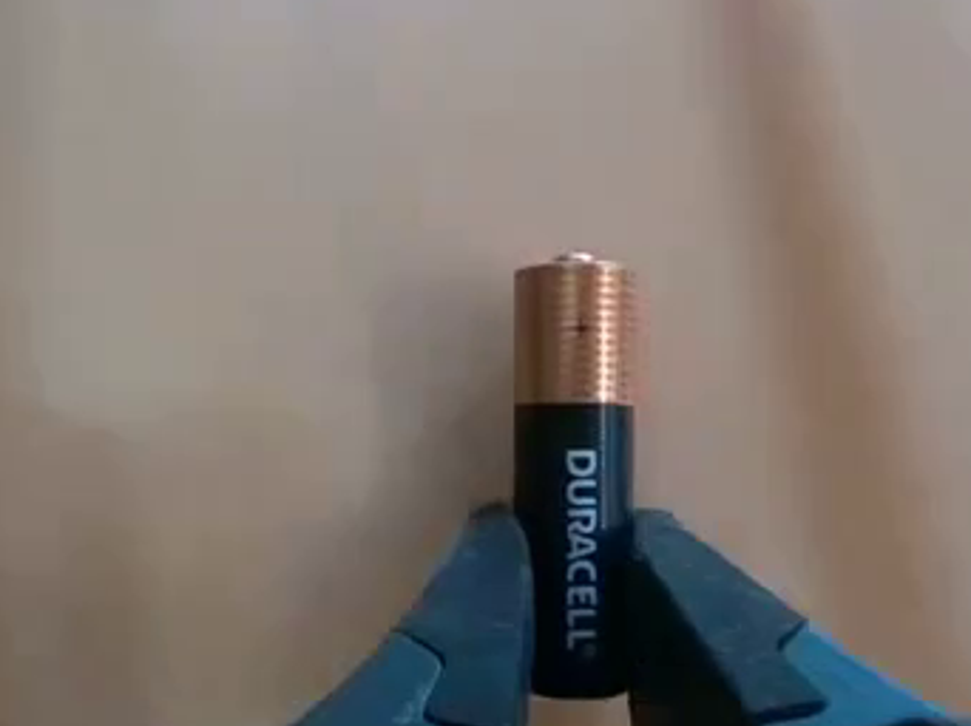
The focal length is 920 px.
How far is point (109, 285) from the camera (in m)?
0.112
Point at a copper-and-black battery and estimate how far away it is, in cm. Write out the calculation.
Pixel: (572, 293)
Endpoints: (574, 253), (574, 696)
Span in pixels = 696 - 253 = 443 px
True span: about 4.5 cm
Distance = focal length * true span / span in pixels = 920 * 4.5 / 443 = 9.3 cm
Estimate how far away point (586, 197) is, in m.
0.115
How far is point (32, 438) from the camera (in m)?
0.110
